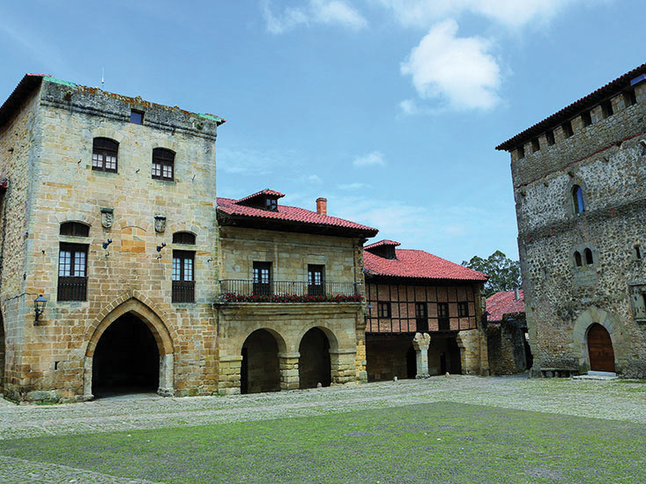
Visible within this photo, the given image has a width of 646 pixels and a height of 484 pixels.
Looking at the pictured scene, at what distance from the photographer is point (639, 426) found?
1086cm

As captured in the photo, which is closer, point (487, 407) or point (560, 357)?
point (487, 407)

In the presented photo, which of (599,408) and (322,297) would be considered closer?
(599,408)

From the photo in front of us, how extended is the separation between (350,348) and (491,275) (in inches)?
1563

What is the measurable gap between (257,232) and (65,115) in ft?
27.5

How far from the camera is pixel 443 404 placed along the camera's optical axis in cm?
1566

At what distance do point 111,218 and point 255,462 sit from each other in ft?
41.4

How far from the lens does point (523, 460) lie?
26.5 feet

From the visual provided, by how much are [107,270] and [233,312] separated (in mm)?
5002

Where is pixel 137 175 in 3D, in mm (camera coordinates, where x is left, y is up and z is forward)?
(7041, 2516, 19039)

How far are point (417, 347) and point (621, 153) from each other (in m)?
13.3

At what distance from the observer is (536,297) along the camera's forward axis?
994 inches

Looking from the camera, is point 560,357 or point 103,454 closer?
point 103,454

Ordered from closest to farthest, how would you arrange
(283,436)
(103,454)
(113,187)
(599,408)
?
(103,454), (283,436), (599,408), (113,187)

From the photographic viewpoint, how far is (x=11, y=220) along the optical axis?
18329 mm

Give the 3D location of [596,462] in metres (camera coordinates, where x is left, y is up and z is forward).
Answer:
(-4.21, -3.40, 7.90)

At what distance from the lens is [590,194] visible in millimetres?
22277

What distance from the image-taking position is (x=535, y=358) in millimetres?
24971

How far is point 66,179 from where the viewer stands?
17.5 metres

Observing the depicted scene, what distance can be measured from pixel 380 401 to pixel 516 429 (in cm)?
652

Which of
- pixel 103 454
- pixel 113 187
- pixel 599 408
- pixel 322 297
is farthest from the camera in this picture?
pixel 322 297

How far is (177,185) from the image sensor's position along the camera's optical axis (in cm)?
1989

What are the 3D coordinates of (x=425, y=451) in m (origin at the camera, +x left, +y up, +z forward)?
(-1.78, -3.64, 8.86)
